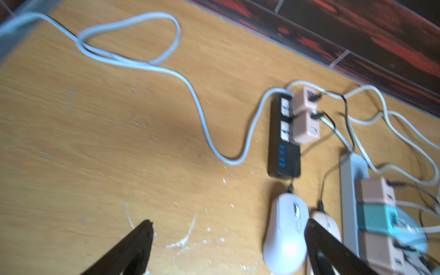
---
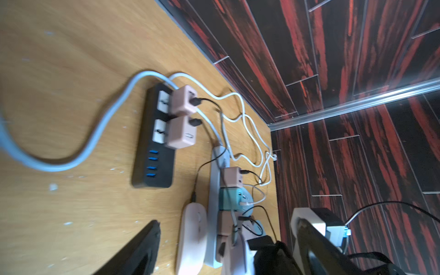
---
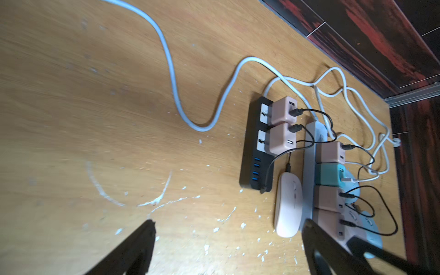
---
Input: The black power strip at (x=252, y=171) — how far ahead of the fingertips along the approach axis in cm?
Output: 14.2 cm
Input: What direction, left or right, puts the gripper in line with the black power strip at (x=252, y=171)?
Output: right
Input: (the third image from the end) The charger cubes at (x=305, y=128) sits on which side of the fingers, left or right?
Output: right
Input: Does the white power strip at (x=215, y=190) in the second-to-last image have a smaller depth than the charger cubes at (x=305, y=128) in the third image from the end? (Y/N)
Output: N
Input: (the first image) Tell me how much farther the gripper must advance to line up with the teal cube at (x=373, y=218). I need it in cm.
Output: 10.5 cm
